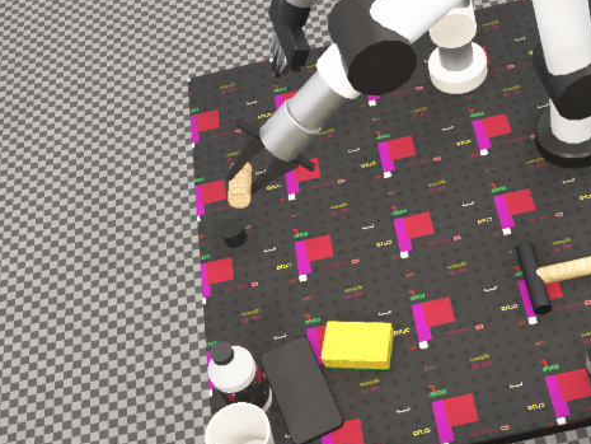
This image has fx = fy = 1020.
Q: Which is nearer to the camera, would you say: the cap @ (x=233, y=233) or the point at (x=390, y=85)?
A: the point at (x=390, y=85)
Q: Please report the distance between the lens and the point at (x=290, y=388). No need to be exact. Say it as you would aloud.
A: one hundred forty-four centimetres
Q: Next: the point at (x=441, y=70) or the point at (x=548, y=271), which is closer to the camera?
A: the point at (x=548, y=271)
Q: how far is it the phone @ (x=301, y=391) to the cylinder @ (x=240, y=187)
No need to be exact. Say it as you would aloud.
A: thirty centimetres
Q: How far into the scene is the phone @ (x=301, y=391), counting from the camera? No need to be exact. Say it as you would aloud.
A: one hundred forty-four centimetres
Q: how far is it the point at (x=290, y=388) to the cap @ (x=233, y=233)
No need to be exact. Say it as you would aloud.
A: twenty-eight centimetres
